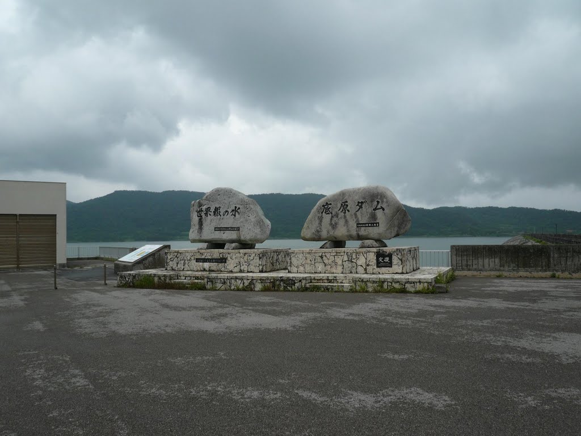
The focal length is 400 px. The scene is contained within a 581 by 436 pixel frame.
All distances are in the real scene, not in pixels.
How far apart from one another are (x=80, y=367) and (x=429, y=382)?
12.4 feet

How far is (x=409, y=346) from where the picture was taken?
517 centimetres

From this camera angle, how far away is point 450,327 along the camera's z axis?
6.23 m

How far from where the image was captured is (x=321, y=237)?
13305mm

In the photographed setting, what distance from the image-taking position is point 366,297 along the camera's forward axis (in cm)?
983

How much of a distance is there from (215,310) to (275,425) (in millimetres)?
5348

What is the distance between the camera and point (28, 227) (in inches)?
805

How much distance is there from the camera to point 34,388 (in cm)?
389

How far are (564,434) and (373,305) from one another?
5.72m

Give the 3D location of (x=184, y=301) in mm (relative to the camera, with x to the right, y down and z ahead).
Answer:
(-2567, 2006, 9625)

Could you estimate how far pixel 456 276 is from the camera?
45.8ft

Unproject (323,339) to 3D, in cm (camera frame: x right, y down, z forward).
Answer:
(47, 171, 560)

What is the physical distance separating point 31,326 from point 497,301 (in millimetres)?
9033

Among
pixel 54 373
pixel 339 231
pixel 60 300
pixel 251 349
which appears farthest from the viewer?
pixel 339 231

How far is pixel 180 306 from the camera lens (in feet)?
28.7

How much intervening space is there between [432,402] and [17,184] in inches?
897

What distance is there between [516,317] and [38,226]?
2196 cm

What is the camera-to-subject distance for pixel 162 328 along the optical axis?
6488 millimetres

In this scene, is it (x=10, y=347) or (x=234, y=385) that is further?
(x=10, y=347)

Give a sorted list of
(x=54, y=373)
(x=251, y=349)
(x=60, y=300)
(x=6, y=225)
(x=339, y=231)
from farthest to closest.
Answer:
(x=6, y=225), (x=339, y=231), (x=60, y=300), (x=251, y=349), (x=54, y=373)

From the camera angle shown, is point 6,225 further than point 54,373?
Yes

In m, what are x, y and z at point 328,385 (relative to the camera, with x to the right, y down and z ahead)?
(0.36, 1.62, 3.85)

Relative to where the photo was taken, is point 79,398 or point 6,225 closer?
point 79,398
